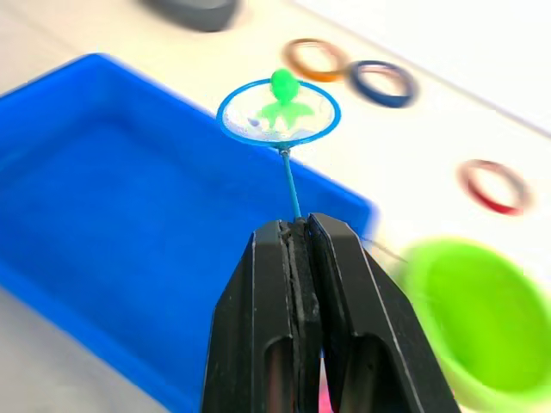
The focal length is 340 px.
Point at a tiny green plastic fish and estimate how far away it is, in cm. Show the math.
Pixel: (284, 85)
Edge pixels: (258, 115), (298, 90)
Span in pixels = sqrt((298 - 258)^2 + (115 - 90)^2) = 47 px
Actual span: about 2.5 cm
Depth = focal length * actual span / span in pixels = 340 * 2.5 / 47 = 18.1 cm
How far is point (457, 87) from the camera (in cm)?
50.1
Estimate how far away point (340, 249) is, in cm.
6.9
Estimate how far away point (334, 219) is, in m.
0.083
